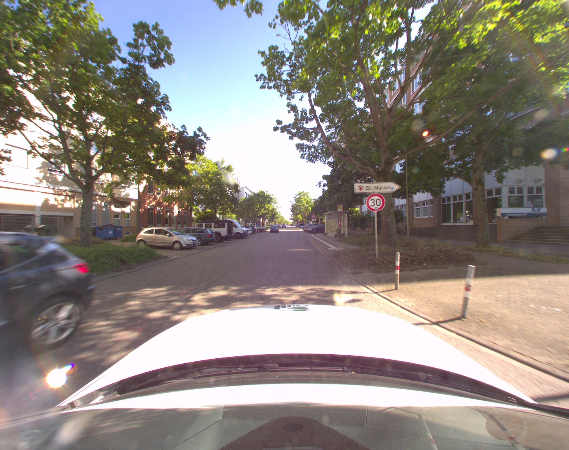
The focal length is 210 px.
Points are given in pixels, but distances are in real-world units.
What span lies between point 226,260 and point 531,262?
10.7m

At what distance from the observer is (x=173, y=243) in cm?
1406

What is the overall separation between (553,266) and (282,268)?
8.03 meters

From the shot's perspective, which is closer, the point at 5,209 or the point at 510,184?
the point at 5,209

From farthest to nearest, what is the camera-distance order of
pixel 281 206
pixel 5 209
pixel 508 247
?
pixel 281 206
pixel 5 209
pixel 508 247

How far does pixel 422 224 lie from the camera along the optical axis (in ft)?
90.8

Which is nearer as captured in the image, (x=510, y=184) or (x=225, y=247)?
(x=225, y=247)

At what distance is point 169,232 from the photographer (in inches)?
559

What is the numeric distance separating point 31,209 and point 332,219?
2396 centimetres

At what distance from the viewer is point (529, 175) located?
55.4ft

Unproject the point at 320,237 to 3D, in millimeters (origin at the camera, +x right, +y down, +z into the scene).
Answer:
(3237, 1381, 21630)

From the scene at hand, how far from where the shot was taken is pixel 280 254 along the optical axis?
11.0m

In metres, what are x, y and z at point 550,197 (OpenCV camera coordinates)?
(16.81, -1.63, 13.68)

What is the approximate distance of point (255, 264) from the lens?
8.30m

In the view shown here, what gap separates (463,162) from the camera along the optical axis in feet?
40.6

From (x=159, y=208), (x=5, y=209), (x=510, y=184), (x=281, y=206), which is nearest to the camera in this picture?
(x=5, y=209)

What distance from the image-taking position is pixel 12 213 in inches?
551

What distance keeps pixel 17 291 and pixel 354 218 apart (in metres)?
41.5

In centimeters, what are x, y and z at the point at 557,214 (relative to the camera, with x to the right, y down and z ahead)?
(1683, -55, 1330)

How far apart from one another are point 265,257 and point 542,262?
31.9 feet

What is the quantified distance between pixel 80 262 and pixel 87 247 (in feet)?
1.30

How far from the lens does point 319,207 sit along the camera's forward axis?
4341cm
